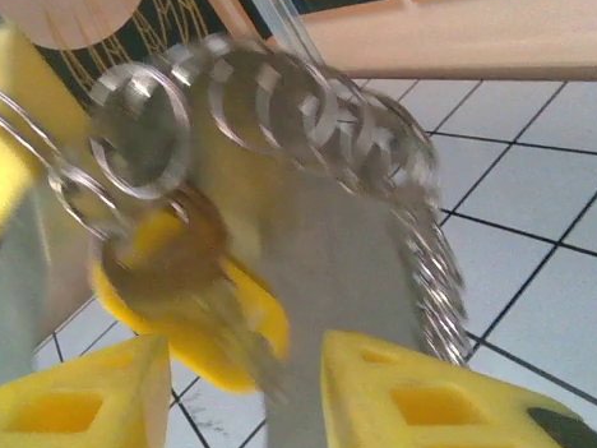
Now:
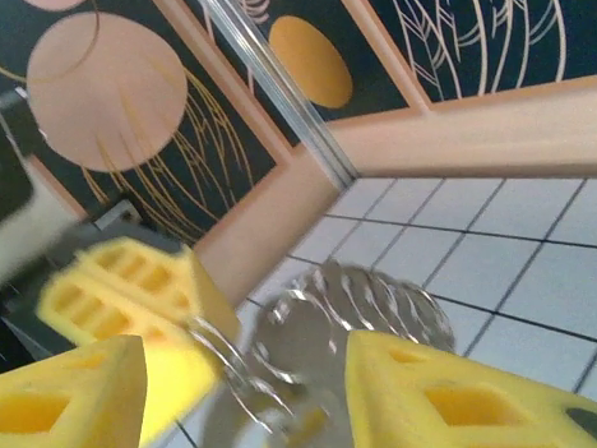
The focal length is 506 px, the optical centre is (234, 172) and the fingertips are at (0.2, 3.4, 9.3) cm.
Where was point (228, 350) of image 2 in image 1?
[29, 128]
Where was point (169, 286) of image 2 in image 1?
out of view
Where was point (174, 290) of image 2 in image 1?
out of view
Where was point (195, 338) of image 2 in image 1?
out of view
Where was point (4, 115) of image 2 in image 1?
out of view
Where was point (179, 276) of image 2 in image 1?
out of view
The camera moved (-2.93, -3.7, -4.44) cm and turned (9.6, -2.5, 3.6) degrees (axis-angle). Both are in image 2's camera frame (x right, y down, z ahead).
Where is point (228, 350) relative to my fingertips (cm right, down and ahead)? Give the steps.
In image 1: (29, 128)
Lens distortion: small
Without the rotation = (29, 128) rotated by (-9.6, 2.5, -3.6) degrees = (54, 225)
Shift in x = 54 - 228 = -174 px
Pixels from centre = 54 - 234 = -180 px
Depth = (focal length * move right - pixels from centre * move ahead) / shift = (506 * (-2.93) - (-180) * (-4.44)) / (-174) = (-1482.58 - 799.2) / (-174) = -2281.78 / (-174) = 13.1 cm
Right of the camera = (x - centre x) * depth / focal length = (228 - 234) * 13.1 / 506 = -0.2 cm
Down from the camera = (y - centre y) * depth / focal length = (350 - 172) * 13.1 / 506 = 4.6 cm
From the fingertips = (right, down, depth) - fingertips = (-0.2, 4.6, 13.1) - (0.2, 3.4, 9.3) = (-0.4, 1.2, 3.8) cm
Would the fingertips close on that exact spot? no
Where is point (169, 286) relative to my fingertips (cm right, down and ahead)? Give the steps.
In image 1: out of view, so can't triangulate
Depth ≈ 14.8 cm
Right of the camera = (x - centre x) * depth / focal length = (169 - 234) * 14.8 / 506 = -1.9 cm
Down from the camera = (y - centre y) * depth / focal length = (286 - 172) * 14.8 / 506 = 3.3 cm
From the fingertips = (right, down, depth) - fingertips = (-1.9, 3.3, 14.8) - (0.2, 3.4, 9.3) = (-2.1, -0.1, 5.5) cm
Would the fingertips close on that exact spot? no
